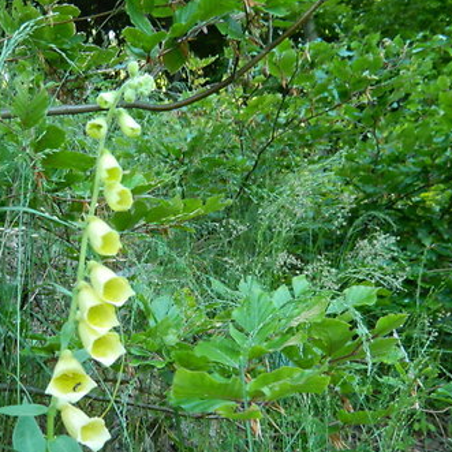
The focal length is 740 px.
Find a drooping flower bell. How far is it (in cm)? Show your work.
Pixel: (68, 380)
Endpoints: (66, 350), (71, 402)
Size in pixels = √((71 - 66)² + (402 - 350)²) = 52 px
True size ≈ 4.0 cm
Distance = focal length × true size / size in pixels = 740 × 4.0 / 52 = 56.9 cm
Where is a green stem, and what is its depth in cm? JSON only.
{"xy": [70, 321], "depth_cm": 57.0}
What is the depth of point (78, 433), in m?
0.576
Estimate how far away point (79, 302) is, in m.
0.577
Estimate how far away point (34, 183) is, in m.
0.794
